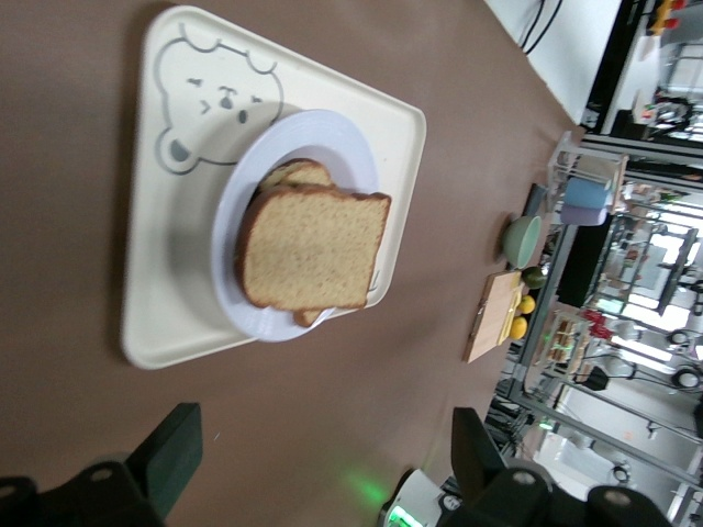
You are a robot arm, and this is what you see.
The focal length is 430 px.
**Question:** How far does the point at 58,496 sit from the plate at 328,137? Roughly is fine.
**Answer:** 342 mm

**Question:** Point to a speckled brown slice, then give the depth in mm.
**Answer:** 313,247, 365 mm

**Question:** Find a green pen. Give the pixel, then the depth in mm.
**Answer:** The camera can't see the green pen from here.

